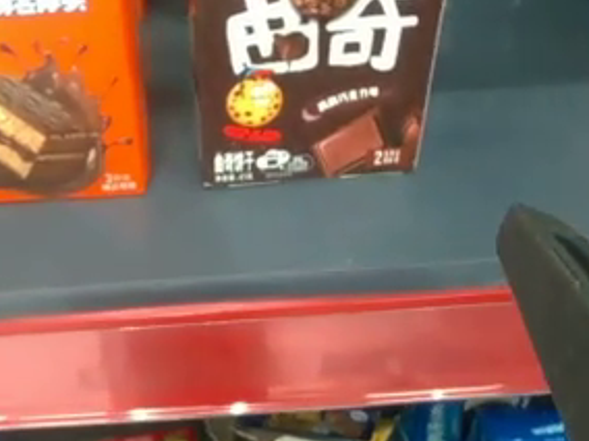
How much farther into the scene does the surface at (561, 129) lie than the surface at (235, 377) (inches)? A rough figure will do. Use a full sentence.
The additional distance from the camera to the surface at (561, 129), beyond the surface at (235, 377), is 4 in.
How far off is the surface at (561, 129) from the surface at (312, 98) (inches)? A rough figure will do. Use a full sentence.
Taking depth into account, the surface at (312, 98) and the surface at (561, 129) are 5 in apart.
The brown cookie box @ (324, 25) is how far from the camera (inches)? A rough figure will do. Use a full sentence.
The brown cookie box @ (324, 25) appears at a camera distance of 10 in.
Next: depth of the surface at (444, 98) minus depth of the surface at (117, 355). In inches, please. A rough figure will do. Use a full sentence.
The distance from the camera to the surface at (444, 98) exceeds that to the surface at (117, 355) by 5 in.
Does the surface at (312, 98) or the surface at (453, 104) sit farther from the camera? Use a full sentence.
Of the surface at (312, 98) and the surface at (453, 104), the more remote from the camera is the surface at (453, 104).
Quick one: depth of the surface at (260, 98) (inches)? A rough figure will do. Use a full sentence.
The surface at (260, 98) has a depth from the camera of 10 in.
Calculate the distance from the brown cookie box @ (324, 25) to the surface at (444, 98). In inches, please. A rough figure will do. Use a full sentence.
The distance from the brown cookie box @ (324, 25) to the surface at (444, 98) is 5 in.
